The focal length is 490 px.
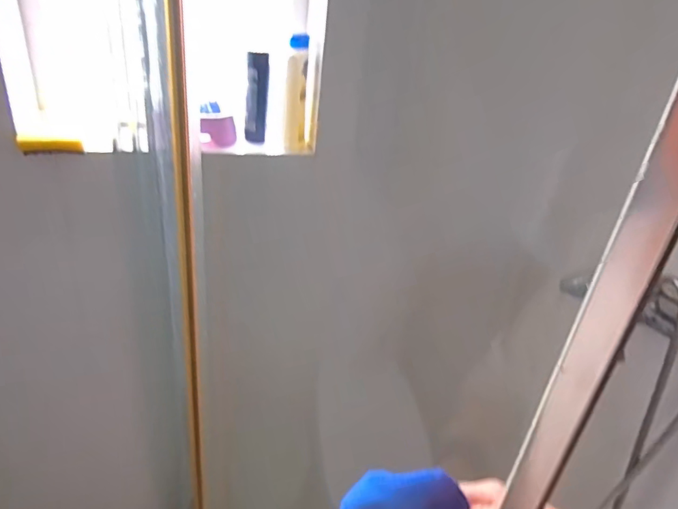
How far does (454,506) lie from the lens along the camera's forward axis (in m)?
0.35

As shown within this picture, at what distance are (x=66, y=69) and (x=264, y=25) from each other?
1.233ft

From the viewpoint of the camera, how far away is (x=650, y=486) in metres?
0.85

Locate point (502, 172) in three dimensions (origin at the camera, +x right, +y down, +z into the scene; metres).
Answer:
(0.216, -0.108, 0.645)

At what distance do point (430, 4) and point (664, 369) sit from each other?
676 mm

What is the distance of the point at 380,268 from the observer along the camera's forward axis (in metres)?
0.70

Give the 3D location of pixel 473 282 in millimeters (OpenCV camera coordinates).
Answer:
(183, 39, 661)

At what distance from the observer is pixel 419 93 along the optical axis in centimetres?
67.9

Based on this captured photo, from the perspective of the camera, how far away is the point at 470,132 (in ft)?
2.16

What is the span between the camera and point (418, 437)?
63.8 centimetres

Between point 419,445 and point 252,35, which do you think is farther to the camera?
point 252,35

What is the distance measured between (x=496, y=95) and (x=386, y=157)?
0.17m

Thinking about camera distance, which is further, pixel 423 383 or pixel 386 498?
pixel 423 383

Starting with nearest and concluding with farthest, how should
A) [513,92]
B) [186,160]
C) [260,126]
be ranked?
[186,160] < [513,92] < [260,126]

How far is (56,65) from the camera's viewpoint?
88.4 cm

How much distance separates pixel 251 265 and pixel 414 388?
310 millimetres

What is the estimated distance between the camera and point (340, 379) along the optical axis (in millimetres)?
661

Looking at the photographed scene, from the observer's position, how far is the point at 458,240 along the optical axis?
2.208 feet

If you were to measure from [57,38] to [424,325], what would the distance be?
81.8 cm

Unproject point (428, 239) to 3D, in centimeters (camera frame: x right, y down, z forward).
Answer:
(12.6, -2.1, 68.9)

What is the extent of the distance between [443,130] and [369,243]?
0.19m

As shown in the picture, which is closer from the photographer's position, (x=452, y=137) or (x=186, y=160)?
(x=186, y=160)

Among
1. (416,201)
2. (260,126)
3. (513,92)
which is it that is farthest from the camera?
(260,126)
